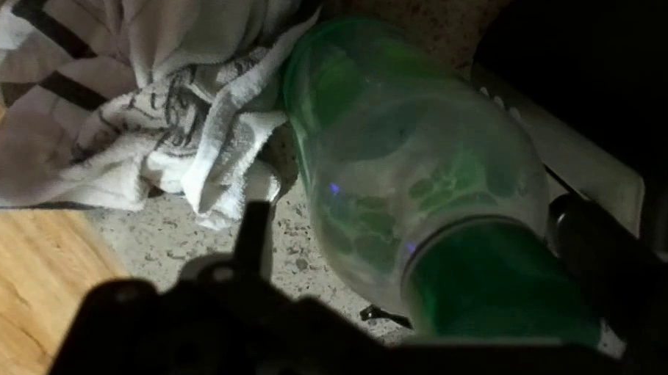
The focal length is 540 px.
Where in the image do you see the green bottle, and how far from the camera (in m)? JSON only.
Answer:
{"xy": [412, 152], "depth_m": 0.168}

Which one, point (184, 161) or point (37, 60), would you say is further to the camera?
point (37, 60)

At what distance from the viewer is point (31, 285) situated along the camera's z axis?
143.6 cm

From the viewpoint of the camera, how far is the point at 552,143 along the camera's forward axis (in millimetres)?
271

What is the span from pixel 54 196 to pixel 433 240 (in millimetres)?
218

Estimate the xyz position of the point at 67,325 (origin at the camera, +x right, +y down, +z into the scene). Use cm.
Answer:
(-75.3, 38.9, 151.7)

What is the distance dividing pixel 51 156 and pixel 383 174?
0.748 feet

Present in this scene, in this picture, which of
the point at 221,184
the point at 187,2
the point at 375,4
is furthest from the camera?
the point at 375,4

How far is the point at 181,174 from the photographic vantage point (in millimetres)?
288

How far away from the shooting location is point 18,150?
0.304m

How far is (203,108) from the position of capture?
281mm

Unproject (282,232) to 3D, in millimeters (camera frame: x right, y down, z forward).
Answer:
(-39, 34, 406)

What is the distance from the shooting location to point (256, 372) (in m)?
0.100

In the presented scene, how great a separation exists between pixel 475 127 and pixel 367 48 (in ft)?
0.274

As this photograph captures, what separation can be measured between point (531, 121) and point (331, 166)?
0.149m

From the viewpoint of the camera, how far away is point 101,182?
284 mm

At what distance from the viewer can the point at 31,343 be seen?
5.018 ft

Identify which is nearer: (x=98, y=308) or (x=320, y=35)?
(x=98, y=308)
